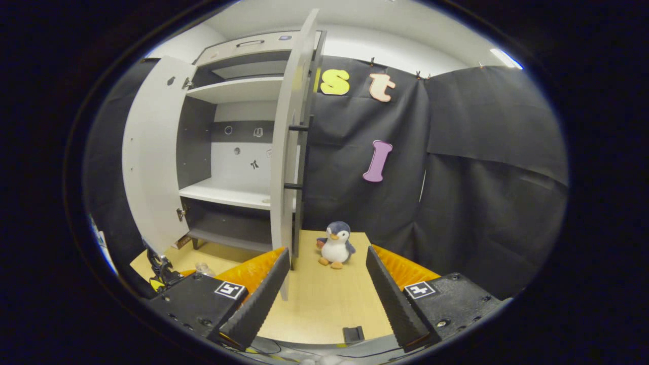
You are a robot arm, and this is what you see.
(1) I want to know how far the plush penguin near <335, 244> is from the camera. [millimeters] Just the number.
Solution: 706
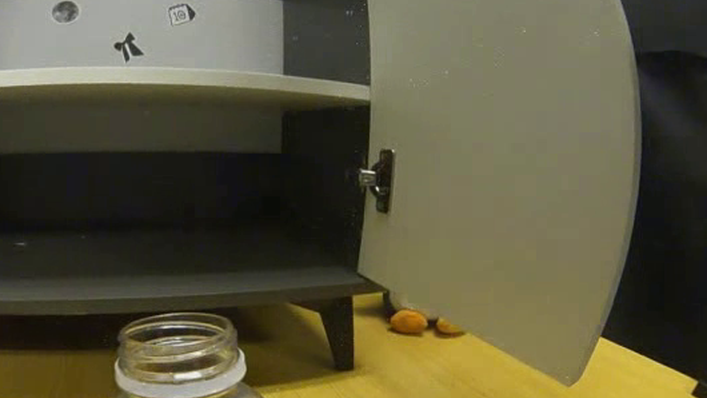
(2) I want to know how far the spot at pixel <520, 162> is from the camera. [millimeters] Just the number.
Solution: 258
